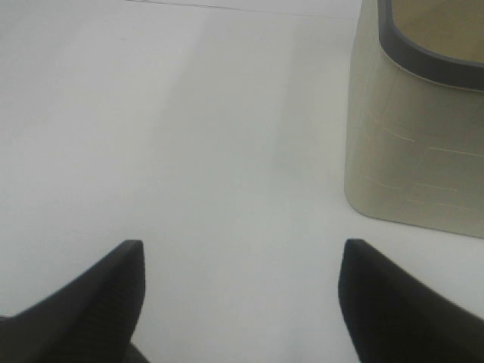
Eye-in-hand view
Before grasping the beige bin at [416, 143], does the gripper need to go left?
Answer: no
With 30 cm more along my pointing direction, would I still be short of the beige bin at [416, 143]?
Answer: no
